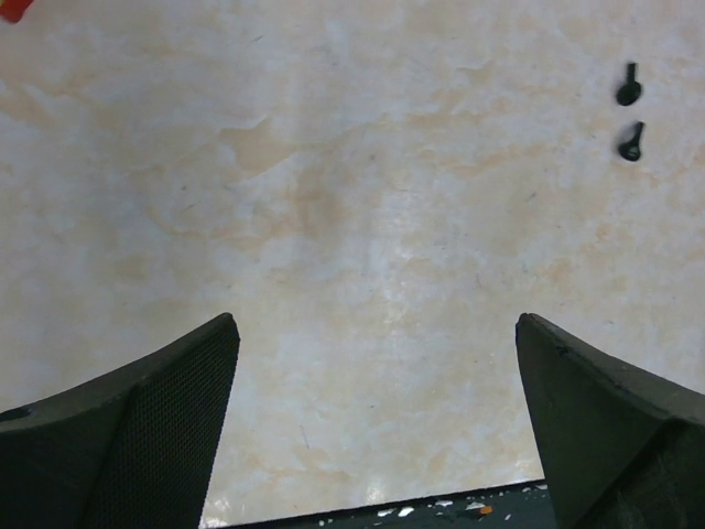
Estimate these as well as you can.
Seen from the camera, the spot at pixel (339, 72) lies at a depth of 277 millimetres.
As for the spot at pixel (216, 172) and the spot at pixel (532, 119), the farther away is the spot at pixel (532, 119).
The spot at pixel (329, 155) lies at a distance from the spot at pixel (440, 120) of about 75 millimetres.
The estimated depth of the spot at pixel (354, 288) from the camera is 306 millimetres.
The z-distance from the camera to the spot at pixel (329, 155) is 285 millimetres.
